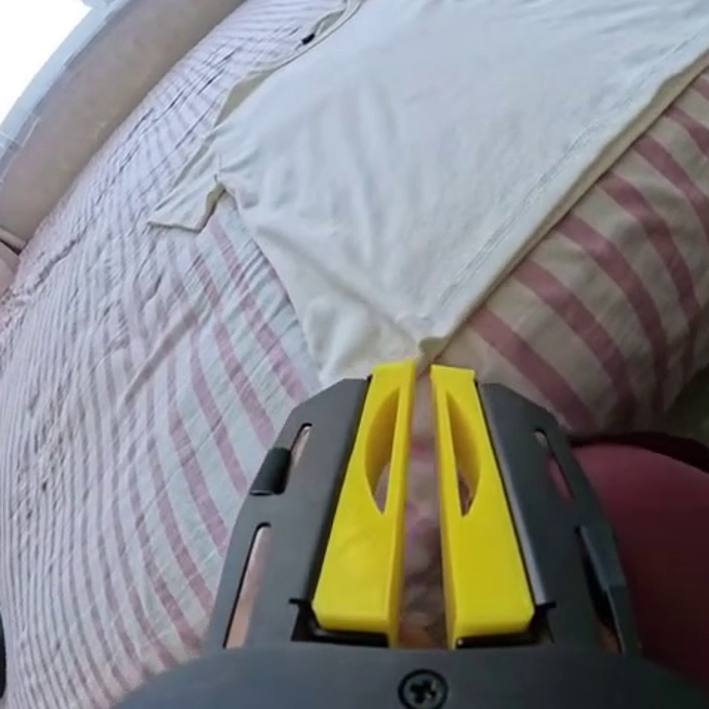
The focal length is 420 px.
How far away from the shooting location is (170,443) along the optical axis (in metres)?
0.309

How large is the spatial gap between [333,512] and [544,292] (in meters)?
0.161

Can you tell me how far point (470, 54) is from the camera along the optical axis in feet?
0.968

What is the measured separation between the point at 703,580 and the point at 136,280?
0.606m

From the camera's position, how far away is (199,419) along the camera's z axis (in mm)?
302

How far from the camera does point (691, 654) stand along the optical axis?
0.086 m

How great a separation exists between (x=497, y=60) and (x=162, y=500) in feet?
1.382

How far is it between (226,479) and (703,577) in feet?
0.858

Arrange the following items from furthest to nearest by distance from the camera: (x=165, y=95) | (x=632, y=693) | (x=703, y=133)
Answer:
(x=165, y=95) → (x=703, y=133) → (x=632, y=693)

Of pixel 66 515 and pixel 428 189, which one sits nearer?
pixel 428 189

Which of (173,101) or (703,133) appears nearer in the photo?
(703,133)

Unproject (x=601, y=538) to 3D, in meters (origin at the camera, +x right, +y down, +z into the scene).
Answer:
(0.046, 0.035, 0.066)

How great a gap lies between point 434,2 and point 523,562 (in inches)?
21.99

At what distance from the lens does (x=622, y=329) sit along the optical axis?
191mm

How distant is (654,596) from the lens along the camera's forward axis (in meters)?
0.104

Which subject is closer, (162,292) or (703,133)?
(703,133)

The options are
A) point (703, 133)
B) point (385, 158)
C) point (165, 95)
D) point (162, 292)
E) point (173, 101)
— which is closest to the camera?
point (703, 133)

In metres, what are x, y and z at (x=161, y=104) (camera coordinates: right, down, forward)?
(-0.578, -0.715, 1.037)

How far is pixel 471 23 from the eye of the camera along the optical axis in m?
0.320

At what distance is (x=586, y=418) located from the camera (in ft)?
0.671

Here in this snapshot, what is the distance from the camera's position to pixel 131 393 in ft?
1.301

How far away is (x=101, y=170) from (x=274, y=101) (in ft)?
3.252

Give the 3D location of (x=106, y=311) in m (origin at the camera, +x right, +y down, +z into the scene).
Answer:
(-0.347, -0.061, 0.534)
